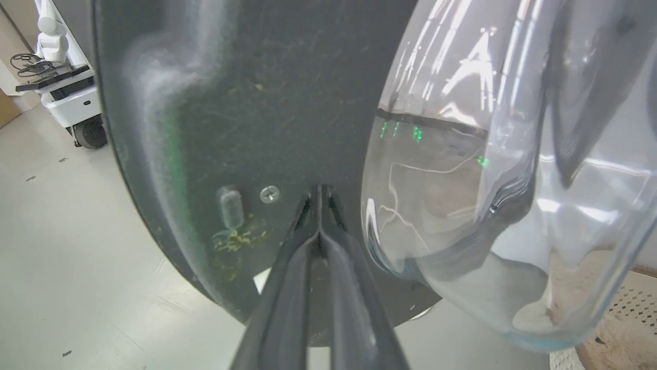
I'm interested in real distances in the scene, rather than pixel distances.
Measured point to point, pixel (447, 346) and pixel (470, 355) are 4.1 centimetres apart.
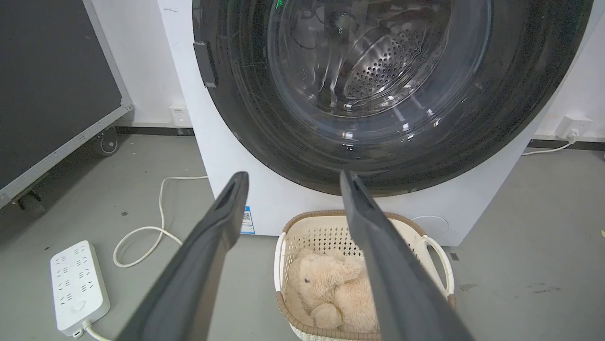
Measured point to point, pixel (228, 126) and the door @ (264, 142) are 6.4 centimetres apart.
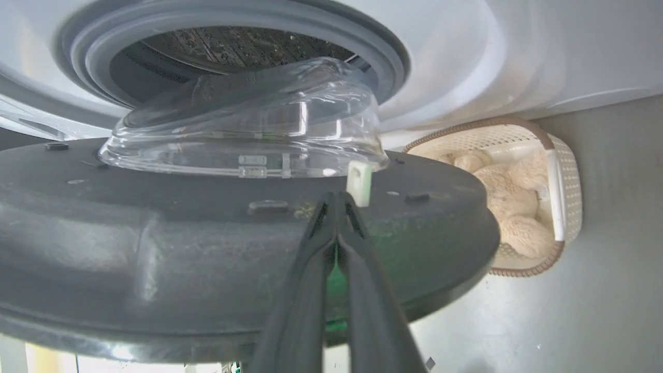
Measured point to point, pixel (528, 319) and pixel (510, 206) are 25.2 centimetres apart.
